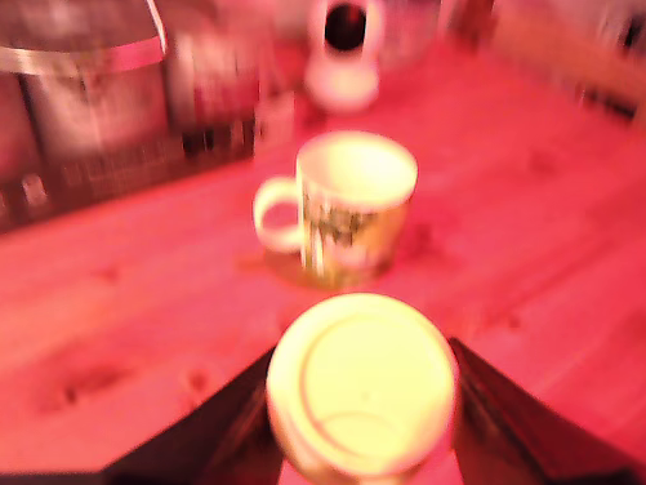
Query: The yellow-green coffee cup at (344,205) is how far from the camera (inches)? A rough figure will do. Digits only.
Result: 13
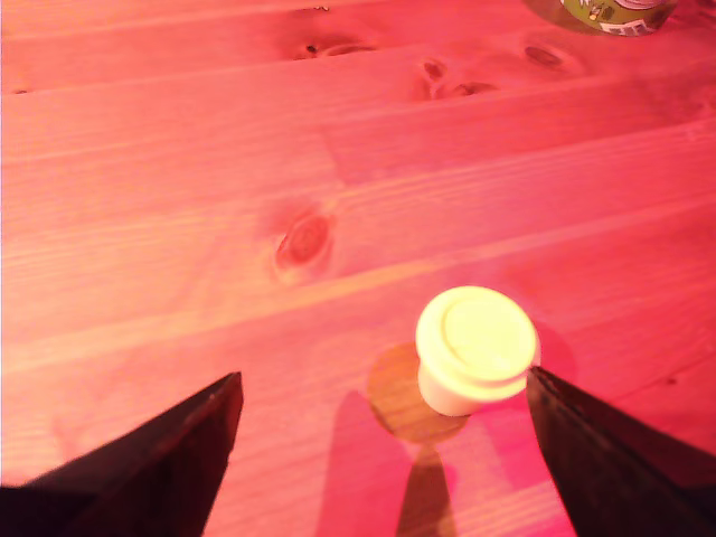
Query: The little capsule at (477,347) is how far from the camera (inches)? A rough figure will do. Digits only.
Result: 6
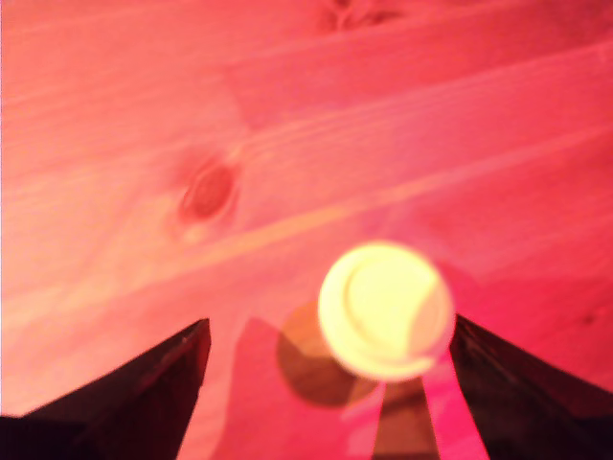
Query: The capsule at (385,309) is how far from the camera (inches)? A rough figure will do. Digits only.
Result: 4
